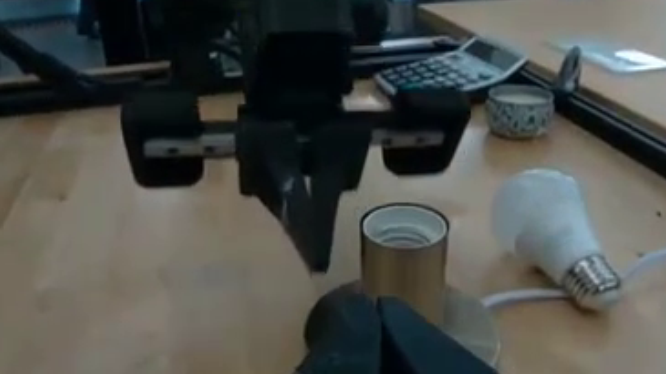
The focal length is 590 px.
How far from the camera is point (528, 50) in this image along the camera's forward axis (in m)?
0.849

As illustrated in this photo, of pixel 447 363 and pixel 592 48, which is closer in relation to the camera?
pixel 447 363

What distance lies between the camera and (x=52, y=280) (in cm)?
37.9

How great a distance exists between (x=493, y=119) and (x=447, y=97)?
0.794 ft

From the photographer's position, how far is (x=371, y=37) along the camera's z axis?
323mm

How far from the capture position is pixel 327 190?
0.310 m

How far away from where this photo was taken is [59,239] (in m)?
0.427

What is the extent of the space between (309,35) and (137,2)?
2.834 feet

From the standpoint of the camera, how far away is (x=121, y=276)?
380mm

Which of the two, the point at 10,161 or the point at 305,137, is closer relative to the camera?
the point at 305,137

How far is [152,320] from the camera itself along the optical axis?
0.339 meters

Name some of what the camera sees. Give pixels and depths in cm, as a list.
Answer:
- bulb (548, 219): 34.7 cm
- socket (404, 256): 25.4 cm

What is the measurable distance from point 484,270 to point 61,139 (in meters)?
0.458

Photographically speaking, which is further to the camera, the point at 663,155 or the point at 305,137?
the point at 663,155

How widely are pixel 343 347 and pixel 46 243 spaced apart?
0.402 metres

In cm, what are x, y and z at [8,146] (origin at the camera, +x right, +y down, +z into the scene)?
(-33.5, -4.1, 59.9)

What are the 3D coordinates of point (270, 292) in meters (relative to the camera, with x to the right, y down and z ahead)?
(-0.038, 0.065, 0.358)

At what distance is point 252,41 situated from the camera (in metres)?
0.321
